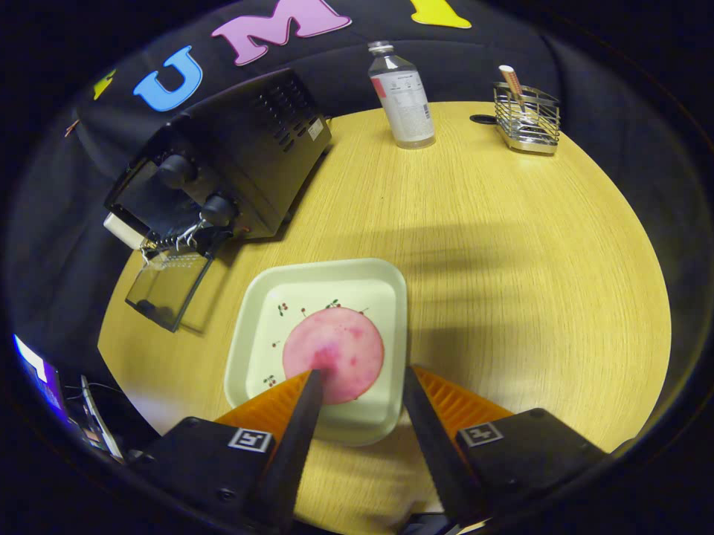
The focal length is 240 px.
- the surface at (564, 299) rearward offset from the surface at (264, 410): 0.036 metres
- camera range to the surface at (319, 291): 0.207 metres
- camera depth of the surface at (245, 199): 0.208 metres
